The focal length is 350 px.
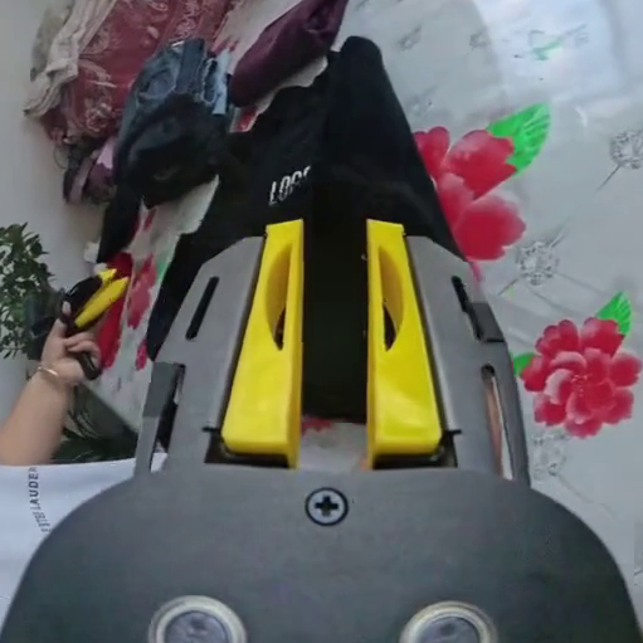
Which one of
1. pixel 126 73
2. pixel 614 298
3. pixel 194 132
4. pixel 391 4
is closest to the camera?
pixel 614 298

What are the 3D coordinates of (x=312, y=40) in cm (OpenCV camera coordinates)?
(-1.3, -47.0, 47.0)

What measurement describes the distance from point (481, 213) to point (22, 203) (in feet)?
5.556

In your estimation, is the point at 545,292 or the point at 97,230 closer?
the point at 545,292

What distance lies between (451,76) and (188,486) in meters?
0.423

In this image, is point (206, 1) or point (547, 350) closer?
point (547, 350)

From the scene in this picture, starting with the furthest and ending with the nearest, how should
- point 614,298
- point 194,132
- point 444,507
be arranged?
point 194,132 > point 614,298 > point 444,507

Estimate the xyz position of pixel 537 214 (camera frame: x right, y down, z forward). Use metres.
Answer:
(0.168, -0.074, 0.234)

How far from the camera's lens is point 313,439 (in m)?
0.343

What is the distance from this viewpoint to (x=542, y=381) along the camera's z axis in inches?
8.53

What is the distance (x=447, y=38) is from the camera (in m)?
0.321

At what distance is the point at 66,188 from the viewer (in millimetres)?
1175

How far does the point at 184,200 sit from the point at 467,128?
2.267 feet

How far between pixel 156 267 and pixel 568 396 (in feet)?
2.722

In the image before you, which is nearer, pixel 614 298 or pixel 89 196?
pixel 614 298

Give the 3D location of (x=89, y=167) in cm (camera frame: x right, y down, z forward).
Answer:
(-94.1, -56.4, 113.5)

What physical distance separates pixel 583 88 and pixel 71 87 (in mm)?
1548

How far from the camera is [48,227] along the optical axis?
120.6 cm

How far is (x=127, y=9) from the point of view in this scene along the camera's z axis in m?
0.939

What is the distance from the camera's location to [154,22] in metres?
1.028

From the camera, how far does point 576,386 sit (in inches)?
7.87

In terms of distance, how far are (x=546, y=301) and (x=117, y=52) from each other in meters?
1.578

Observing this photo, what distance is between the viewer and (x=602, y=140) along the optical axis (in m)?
0.197
